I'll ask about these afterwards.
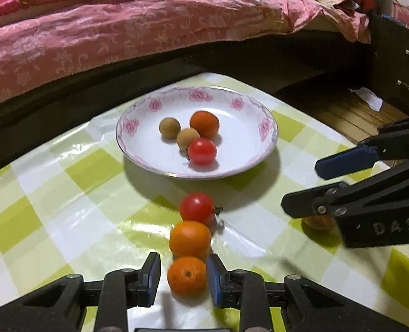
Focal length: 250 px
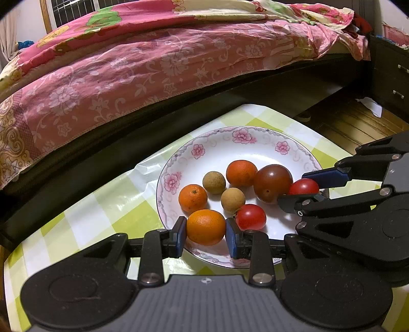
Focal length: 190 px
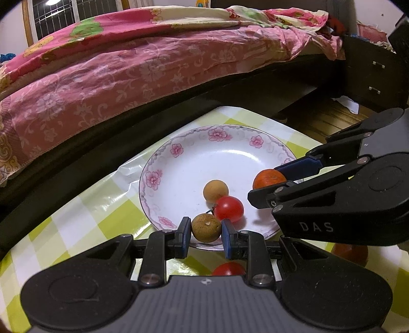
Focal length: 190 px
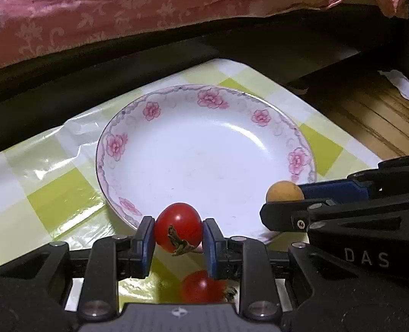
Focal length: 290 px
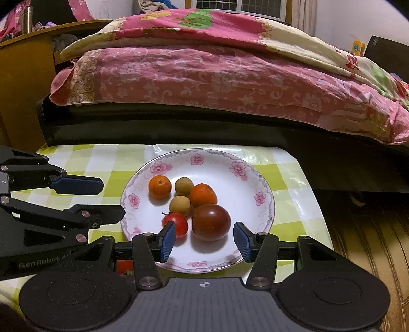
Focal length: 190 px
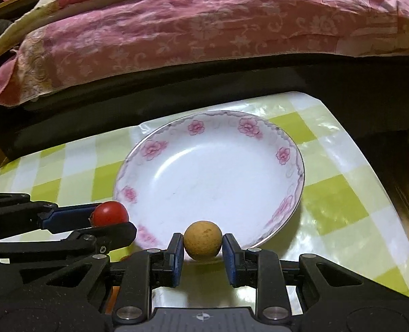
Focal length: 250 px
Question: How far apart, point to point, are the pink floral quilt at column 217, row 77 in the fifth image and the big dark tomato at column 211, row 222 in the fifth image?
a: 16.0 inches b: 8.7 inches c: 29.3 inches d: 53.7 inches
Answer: b

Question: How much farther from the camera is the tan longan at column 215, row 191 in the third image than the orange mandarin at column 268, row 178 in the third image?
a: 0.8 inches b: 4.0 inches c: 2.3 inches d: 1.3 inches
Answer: d

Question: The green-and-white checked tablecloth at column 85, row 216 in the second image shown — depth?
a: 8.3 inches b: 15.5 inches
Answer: a

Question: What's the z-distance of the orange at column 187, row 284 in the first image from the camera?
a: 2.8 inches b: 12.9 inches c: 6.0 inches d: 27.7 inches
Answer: c

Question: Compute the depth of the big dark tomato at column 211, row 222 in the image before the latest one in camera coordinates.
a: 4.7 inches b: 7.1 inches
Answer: b

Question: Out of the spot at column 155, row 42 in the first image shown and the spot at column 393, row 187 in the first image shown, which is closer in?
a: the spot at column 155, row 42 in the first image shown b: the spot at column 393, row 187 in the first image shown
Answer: b

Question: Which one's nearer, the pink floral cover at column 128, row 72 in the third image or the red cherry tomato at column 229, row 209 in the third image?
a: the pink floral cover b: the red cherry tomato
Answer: b

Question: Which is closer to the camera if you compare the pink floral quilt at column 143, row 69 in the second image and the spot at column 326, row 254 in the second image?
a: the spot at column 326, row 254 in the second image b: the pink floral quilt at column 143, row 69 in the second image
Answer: a

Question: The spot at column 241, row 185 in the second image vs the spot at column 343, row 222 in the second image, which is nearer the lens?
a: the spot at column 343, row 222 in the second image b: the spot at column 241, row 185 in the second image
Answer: a

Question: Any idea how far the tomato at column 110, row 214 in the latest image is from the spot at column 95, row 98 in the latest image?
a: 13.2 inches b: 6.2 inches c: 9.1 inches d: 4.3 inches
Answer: c

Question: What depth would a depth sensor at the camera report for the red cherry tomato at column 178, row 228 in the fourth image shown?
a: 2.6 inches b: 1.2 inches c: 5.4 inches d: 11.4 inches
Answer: c

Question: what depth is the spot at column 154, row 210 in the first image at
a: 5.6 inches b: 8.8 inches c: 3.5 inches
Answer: b

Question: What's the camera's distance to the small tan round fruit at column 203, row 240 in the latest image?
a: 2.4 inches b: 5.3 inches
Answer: b

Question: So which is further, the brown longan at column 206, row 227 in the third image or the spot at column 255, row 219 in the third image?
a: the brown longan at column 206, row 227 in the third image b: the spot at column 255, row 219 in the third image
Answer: b

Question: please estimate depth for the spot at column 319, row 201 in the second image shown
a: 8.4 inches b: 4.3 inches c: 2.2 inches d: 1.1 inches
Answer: b

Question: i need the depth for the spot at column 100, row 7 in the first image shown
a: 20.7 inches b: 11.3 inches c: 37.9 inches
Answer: b

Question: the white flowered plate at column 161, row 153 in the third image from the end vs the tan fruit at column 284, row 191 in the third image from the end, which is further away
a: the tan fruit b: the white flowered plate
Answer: b

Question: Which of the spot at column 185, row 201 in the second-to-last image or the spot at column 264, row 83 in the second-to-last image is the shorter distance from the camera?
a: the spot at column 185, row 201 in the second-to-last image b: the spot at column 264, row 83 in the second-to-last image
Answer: a

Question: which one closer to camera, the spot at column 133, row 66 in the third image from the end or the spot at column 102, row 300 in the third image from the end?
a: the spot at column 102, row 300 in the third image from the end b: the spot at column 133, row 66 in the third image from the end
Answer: a

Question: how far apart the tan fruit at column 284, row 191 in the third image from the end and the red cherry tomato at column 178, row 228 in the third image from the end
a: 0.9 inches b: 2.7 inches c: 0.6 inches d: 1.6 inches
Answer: b

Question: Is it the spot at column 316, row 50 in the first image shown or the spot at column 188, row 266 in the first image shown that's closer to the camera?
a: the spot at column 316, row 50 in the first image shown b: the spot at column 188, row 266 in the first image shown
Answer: b

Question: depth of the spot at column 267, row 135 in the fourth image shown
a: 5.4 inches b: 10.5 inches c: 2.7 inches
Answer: b

